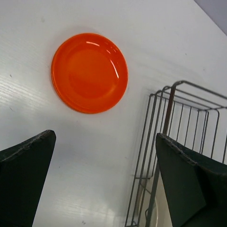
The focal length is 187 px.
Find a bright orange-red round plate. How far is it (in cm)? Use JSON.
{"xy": [89, 72], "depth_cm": 36.6}
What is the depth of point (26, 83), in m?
0.320
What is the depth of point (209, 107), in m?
0.537
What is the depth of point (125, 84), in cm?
39.2
